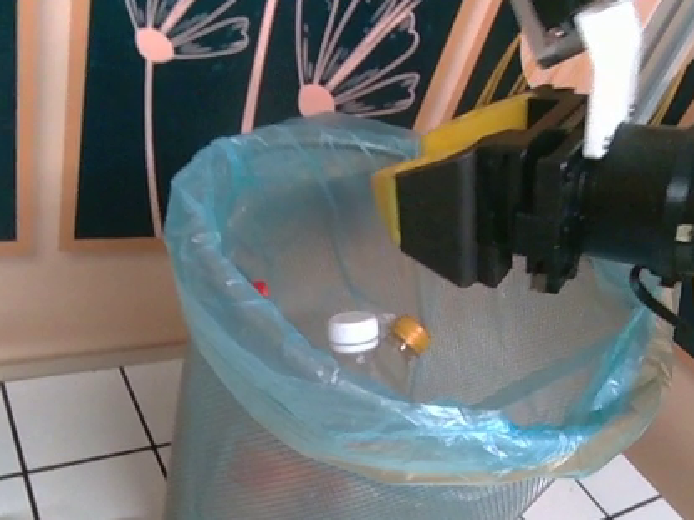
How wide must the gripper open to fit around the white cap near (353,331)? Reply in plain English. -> Close to 32mm.
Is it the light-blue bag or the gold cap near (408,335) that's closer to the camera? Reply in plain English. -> The light-blue bag is closest.
